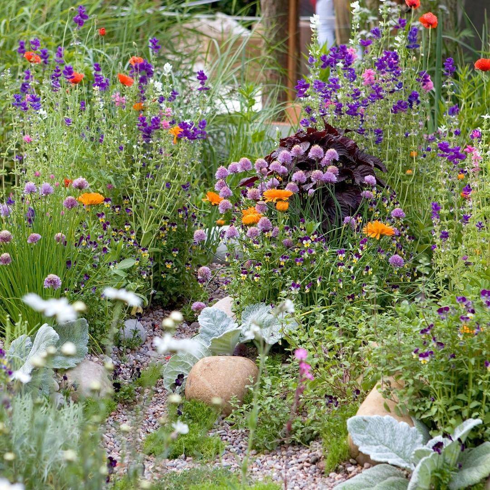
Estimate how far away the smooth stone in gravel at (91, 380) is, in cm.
635.9
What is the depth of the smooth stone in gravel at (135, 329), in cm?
766.8
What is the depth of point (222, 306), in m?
7.879
